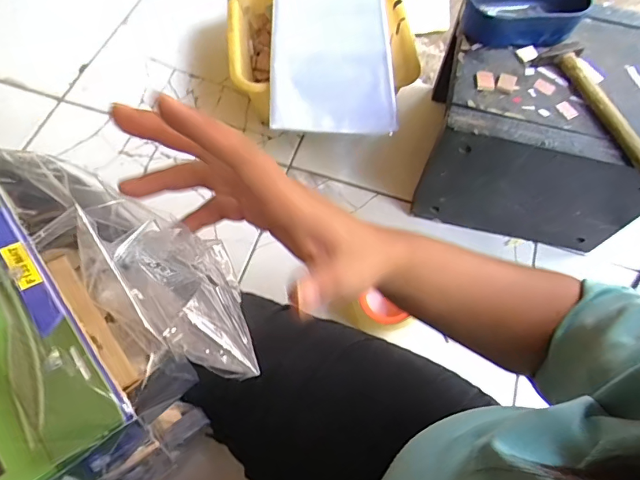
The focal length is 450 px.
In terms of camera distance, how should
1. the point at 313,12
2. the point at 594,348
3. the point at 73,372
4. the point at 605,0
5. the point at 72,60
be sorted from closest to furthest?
the point at 73,372
the point at 594,348
the point at 313,12
the point at 72,60
the point at 605,0

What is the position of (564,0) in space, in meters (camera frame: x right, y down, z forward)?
(0.314, -0.306, 0.569)

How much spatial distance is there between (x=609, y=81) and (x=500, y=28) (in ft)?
0.62

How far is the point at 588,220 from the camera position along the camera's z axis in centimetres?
60.4

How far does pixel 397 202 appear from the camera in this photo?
698mm

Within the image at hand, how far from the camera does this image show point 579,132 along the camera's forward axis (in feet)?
1.65

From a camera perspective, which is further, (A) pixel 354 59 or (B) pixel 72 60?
(B) pixel 72 60

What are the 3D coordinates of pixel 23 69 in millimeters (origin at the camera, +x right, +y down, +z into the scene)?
(-507, -293, 807)

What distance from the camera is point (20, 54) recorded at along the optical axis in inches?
32.37

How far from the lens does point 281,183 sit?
217 millimetres

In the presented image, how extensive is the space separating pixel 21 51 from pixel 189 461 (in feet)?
2.49

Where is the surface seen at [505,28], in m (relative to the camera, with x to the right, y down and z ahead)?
(0.221, -0.253, 0.532)

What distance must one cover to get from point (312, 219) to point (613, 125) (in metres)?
0.46

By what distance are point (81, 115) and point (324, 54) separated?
1.364 feet

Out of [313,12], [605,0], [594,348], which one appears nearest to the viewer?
[594,348]

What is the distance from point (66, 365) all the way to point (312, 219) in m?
0.12

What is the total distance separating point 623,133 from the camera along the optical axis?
1.612 ft

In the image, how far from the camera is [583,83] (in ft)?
1.73

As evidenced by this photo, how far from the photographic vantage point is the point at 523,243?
669 millimetres

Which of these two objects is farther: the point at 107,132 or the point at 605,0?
the point at 605,0

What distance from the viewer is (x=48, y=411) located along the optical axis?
145 millimetres

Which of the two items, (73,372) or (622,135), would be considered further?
(622,135)

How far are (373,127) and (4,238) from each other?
486 mm
